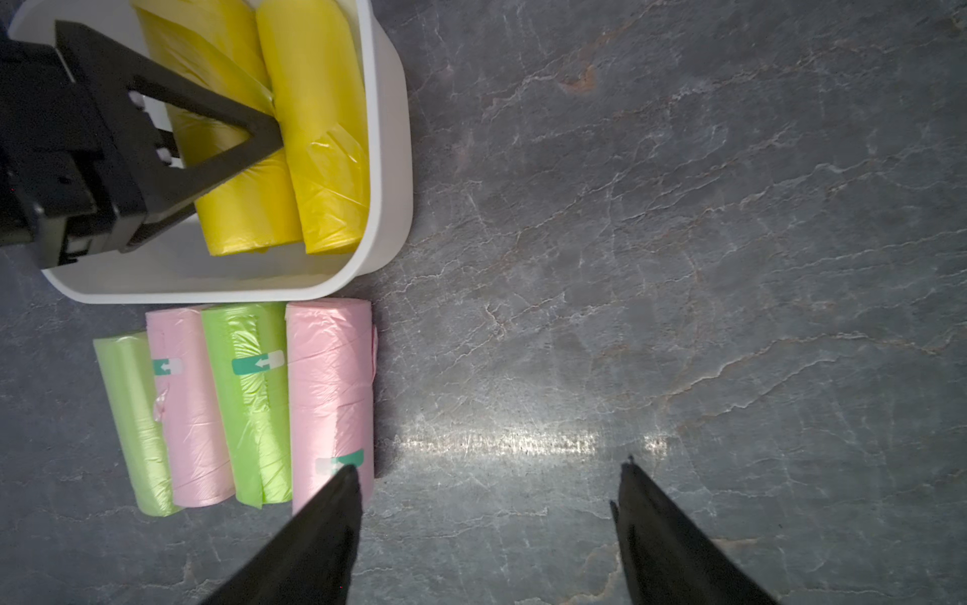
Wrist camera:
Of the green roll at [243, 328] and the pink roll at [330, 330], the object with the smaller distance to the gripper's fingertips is the pink roll.
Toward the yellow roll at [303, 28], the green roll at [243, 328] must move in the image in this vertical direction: up.
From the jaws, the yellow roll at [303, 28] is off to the left as seen in the photo.
